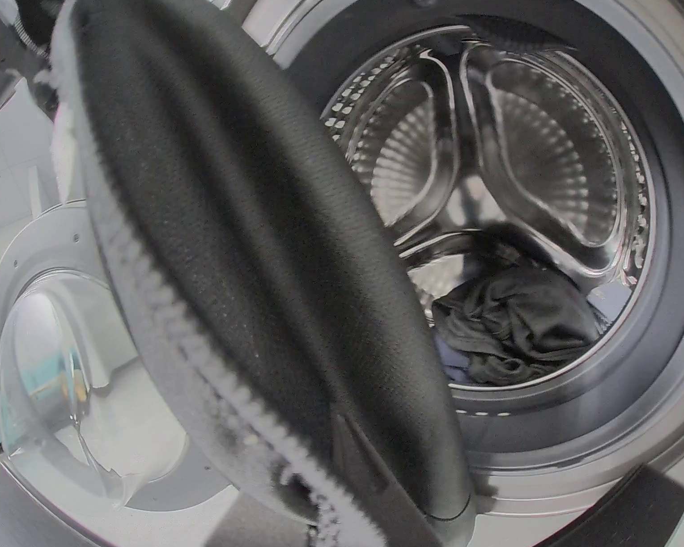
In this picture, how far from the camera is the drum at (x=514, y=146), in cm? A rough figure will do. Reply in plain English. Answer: The photo places the drum at (x=514, y=146) at a depth of 26 centimetres.
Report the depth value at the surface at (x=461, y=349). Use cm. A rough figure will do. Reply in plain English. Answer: From where the picture was taken, the surface at (x=461, y=349) is about 24 centimetres away.
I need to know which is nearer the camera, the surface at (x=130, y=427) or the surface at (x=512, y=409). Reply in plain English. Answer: Looking at the surface at (x=130, y=427) and the surface at (x=512, y=409), what sits nearer the lens is the surface at (x=512, y=409).
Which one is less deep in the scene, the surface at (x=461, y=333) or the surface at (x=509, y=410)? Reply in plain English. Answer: Of the surface at (x=509, y=410) and the surface at (x=461, y=333), the one nearer the lens is the surface at (x=509, y=410).
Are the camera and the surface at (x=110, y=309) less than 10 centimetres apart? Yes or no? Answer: no
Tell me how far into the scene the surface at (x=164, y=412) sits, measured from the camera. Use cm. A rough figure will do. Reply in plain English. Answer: Along the camera's viewing axis, the surface at (x=164, y=412) is 19 centimetres out.
